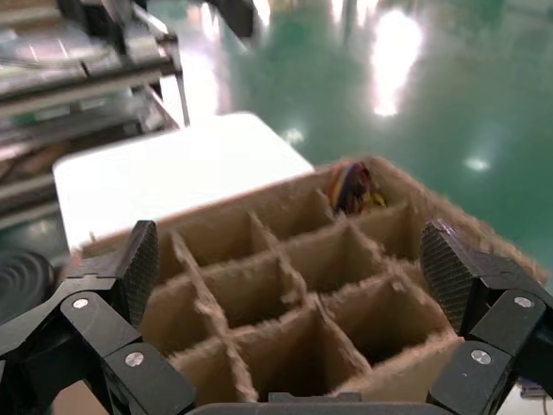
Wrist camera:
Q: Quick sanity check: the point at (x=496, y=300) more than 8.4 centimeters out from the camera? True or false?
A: True
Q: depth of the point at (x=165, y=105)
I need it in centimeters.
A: The camera is 184.7 centimeters from the point at (x=165, y=105).
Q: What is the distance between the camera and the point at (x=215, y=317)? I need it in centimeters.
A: I'd estimate 37.6 centimeters.
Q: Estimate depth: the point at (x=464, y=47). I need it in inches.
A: 135.3 inches from the camera.
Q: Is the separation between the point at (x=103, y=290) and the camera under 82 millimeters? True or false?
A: False
